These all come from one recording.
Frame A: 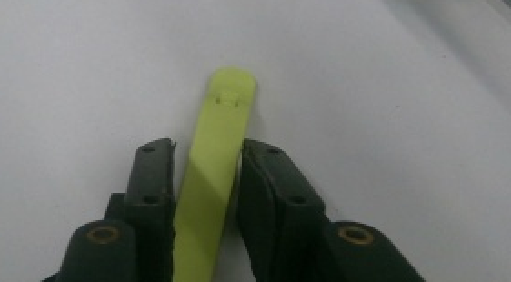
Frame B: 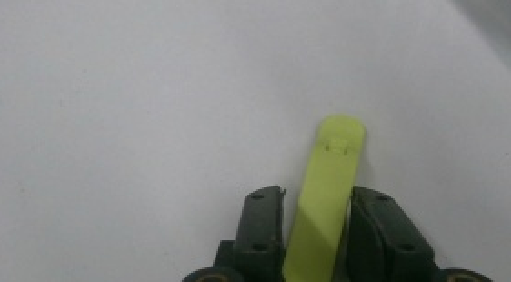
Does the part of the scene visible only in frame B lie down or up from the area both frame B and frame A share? up
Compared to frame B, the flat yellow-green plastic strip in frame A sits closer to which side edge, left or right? left
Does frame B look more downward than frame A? no
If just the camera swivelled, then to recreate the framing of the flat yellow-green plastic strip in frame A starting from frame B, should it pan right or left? right
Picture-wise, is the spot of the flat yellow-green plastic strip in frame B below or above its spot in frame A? below
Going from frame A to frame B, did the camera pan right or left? left
